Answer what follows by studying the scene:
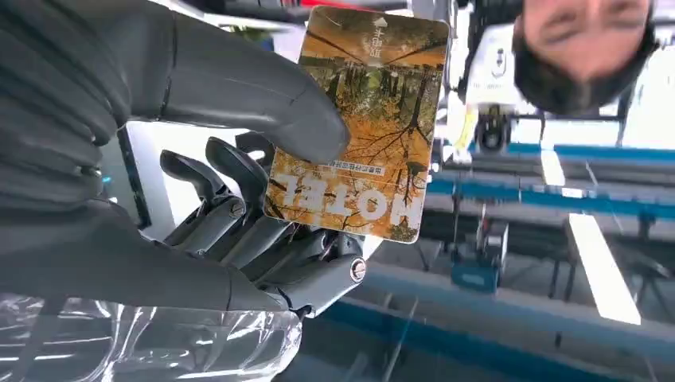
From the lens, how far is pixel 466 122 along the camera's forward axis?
59.20 inches

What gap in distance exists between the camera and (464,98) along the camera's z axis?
4.833 feet

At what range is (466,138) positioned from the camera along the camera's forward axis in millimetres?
1526
